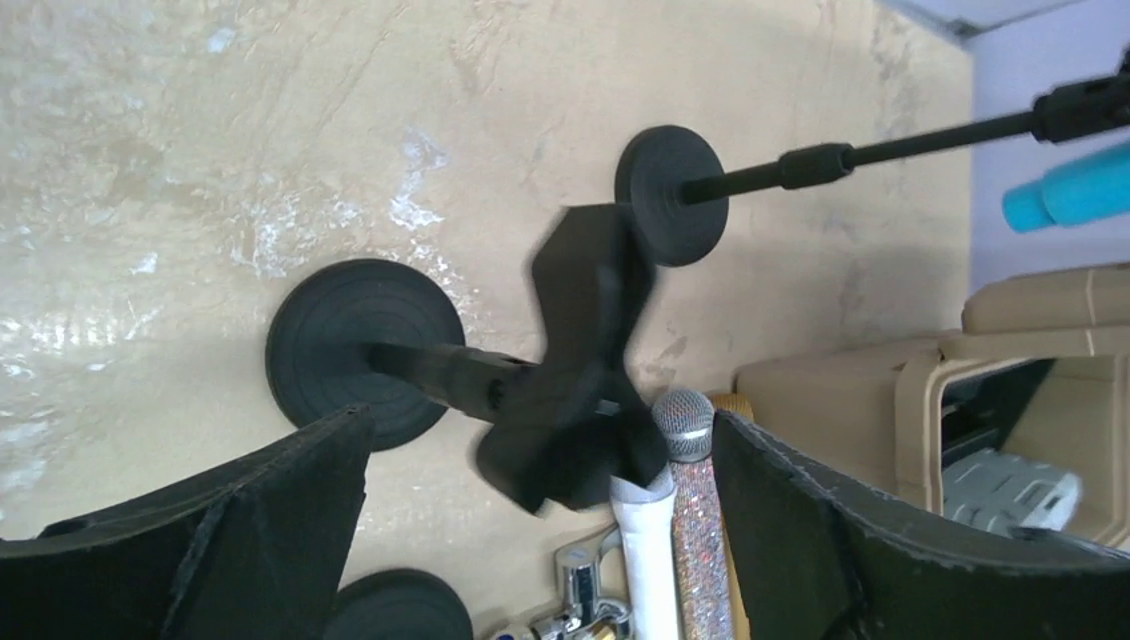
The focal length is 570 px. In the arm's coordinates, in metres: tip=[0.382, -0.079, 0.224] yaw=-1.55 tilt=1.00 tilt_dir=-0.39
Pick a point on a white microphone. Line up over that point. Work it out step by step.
White microphone: at (641, 506)
Going straight down, the gripper lands at: (543, 418)
Error right in the image ≈ 0.181 m
Error up in the image ≈ -0.090 m
Image right, in the arm's axes = (cos(yaw), sin(yaw)) = (cos(-1.55), sin(-1.55)) = (0.021, -1.000)
Image up, in the arm's axes = (-sin(yaw), cos(yaw)) = (1.000, 0.021)
Move = error right × image right + error up × image up = 0.181 × (0.021, -1.000) + (-0.090) × (1.000, 0.021) = (-0.086, -0.183) m
Target = tip + move = (0.382, -0.079) + (-0.086, -0.183) = (0.296, -0.262) m
Length of the move = √((-0.086)² + (-0.183)²) = 0.202 m
Lined up before the move (within 0.02 m)? 0.202 ≥ 0.02, so no
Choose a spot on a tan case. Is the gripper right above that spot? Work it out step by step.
Tan case: at (849, 403)
Going straight down, the gripper lands at: (543, 418)
Error right in the image ≈ 0.305 m
Error up in the image ≈ -0.019 m (as if seen from straight overhead; perspective puts the point's pixel above the landing spot)
Image right, in the arm's axes = (cos(yaw), sin(yaw)) = (cos(-1.55), sin(-1.55)) = (0.021, -1.000)
Image up, in the arm's axes = (-sin(yaw), cos(yaw)) = (1.000, 0.021)
Move = error right × image right + error up × image up = 0.305 × (0.021, -1.000) + (-0.019) × (1.000, 0.021) = (-0.013, -0.305) m
Target = tip + move = (0.382, -0.079) + (-0.013, -0.305) = (0.369, -0.384) m
Length of the move = √((-0.013)² + (-0.305)²) = 0.305 m
Lined up (within 0.02 m)? 0.305 ≥ 0.02, so no
